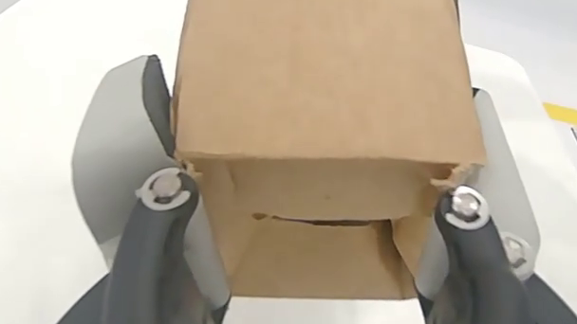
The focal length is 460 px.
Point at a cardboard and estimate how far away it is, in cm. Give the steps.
Pixel: (325, 115)
Opposite edges: (173, 112), (481, 136)
Apparent size = √((481 - 173)² + (136 - 112)²) = 309 px
Physical size ≈ 6.7 cm
Distance = focal length · physical size / apparent size = 460 · 6.7 / 309 = 10.0 cm
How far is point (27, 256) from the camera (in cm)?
26.2
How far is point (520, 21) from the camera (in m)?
2.32
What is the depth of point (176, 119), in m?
0.10
